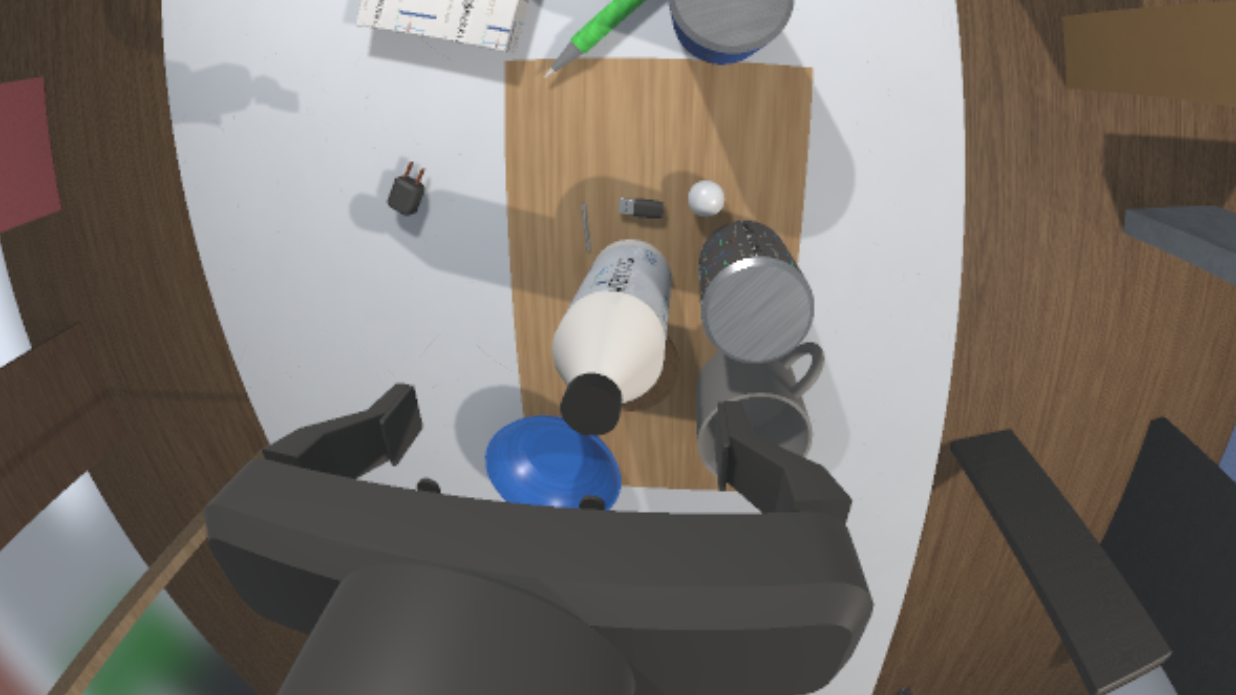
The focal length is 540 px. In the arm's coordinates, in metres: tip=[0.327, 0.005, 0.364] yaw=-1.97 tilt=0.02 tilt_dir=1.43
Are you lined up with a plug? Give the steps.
Plug: at (641, 206)
Going straight down, the gripper lands at: (643, 209)
Gap right in the image ≈ -0.001 m
Gap up in the image ≈ 0.002 m
Image right, in the arm's axes = (cos(yaw), sin(yaw)) = (cos(-1.97), sin(-1.97)) = (-0.389, -0.921)
Image up, in the arm's axes = (-sin(yaw), cos(yaw)) = (0.921, -0.389)
Move = gap right × image right + gap up × image up = -0.001 × (-0.389, -0.921) + 0.002 × (0.921, -0.389) = (0.002, 0.000) m
New position = tip + move = (0.327, 0.005) + (0.002, 0.000) = (0.329, 0.005) m
Length of the move = √(0.002² + 0.000²) = 0.002 m
Lined up (within 0.02 m)? 0.002 < 0.02, so yes
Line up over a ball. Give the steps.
Ball: at (706, 198)
Going straight down, the gripper lands at: (643, 209)
Gap right in the image ≈ 0.049 m
Gap up in the image ≈ 0.013 m
Image right, in the arm's axes = (cos(yaw), sin(yaw)) = (cos(-1.97), sin(-1.97)) = (-0.389, -0.921)
Image up, in the arm's axes = (-sin(yaw), cos(yaw)) = (0.921, -0.389)
Move = gap right × image right + gap up × image up = 0.049 × (-0.389, -0.921) + 0.013 × (0.921, -0.389) = (-0.007, -0.050) m
New position = tip + move = (0.327, 0.005) + (-0.007, -0.050) = (0.320, -0.045) m
Length of the move = √((-0.007)² + (-0.050)²) = 0.050 m
Lined up before moving (within 0.02 m)? 0.050 ≥ 0.02, so no
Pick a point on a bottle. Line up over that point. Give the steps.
Bottle: at (613, 334)
Going straight down, the gripper lands at: (643, 209)
Gap right in the image ≈ -0.003 m
Gap up in the image ≈ -0.038 m
Image right, in the arm's axes = (cos(yaw), sin(yaw)) = (cos(-1.97), sin(-1.97)) = (-0.389, -0.921)
Image up, in the arm's axes = (-sin(yaw), cos(yaw)) = (0.921, -0.389)
Move = gap right × image right + gap up × image up = -0.003 × (-0.389, -0.921) + (-0.038) × (0.921, -0.389) = (-0.034, 0.018) m
New position = tip + move = (0.327, 0.005) + (-0.034, 0.018) = (0.293, 0.023) m
Length of the move = √((-0.034)² + 0.018²) = 0.038 m
Lined up before moving (within 0.02 m)? 0.038 ≥ 0.02, so no
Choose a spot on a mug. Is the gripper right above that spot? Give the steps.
Mug: at (762, 412)
Going straight down, the gripper lands at: (643, 209)
Gap right in the image ≈ 0.112 m
Gap up in the image ≈ -0.187 m
Image right, in the arm's axes = (cos(yaw), sin(yaw)) = (cos(-1.97), sin(-1.97)) = (-0.389, -0.921)
Image up, in the arm's axes = (-sin(yaw), cos(yaw)) = (0.921, -0.389)
Move = gap right × image right + gap up × image up = 0.112 × (-0.389, -0.921) + (-0.187) × (0.921, -0.389) = (-0.216, -0.030) m
New position = tip + move = (0.327, 0.005) + (-0.216, -0.030) = (0.111, -0.025) m
Length of the move = √((-0.216)² + (-0.030)²) = 0.218 m
Lined up (within 0.02 m)? 0.218 ≥ 0.02, so no
